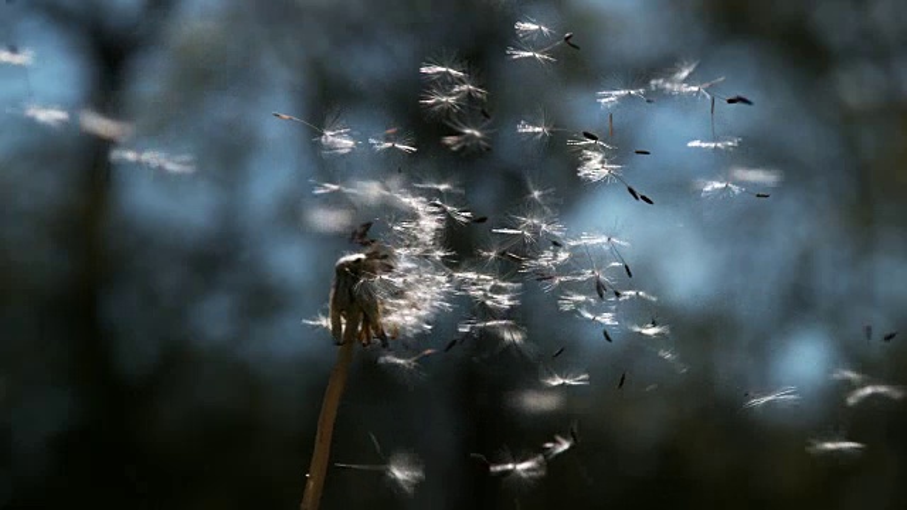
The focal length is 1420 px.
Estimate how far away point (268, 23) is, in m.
0.257
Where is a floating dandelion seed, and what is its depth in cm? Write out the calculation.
Location: (397, 471)
Opposite edges: (335, 463), (424, 475)
Size in pixels = √((424 − 335)² + (475 − 463)²) = 90 px
Actual size ≈ 1.3 cm
Depth = focal length × actual size ÷ size in pixels = 1420 × 1.3 ÷ 90 = 20.5 cm
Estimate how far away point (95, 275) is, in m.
0.270
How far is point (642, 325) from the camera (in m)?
0.203
